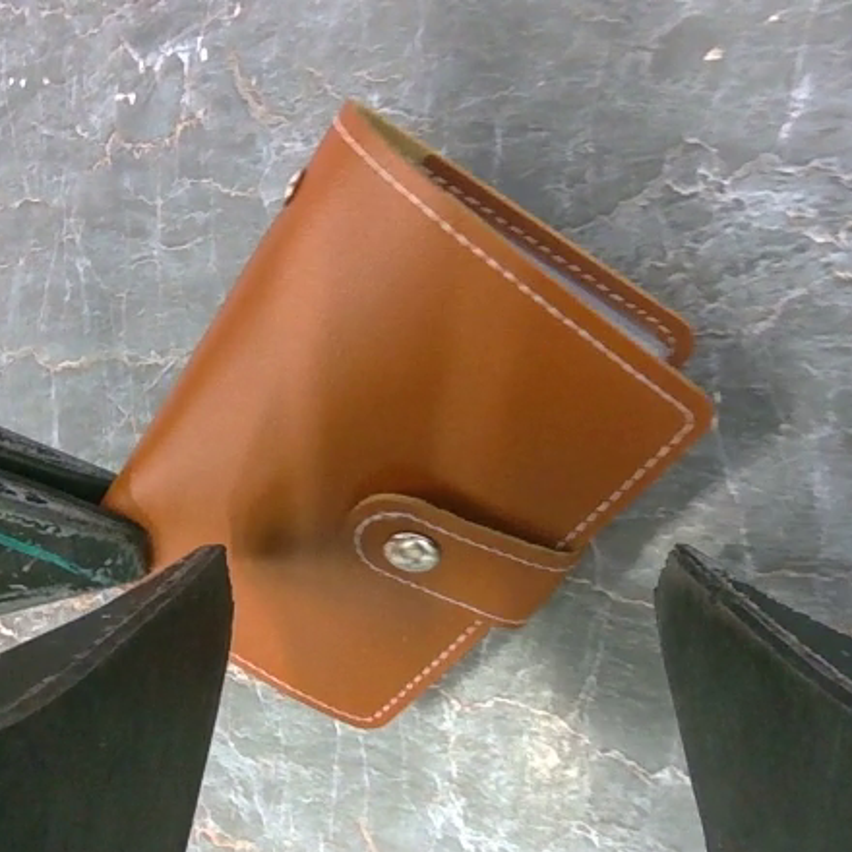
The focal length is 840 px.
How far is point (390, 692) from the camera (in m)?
0.173
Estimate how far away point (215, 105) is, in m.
0.233
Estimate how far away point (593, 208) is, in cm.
17.4
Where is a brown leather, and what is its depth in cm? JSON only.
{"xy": [419, 392], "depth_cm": 13.6}
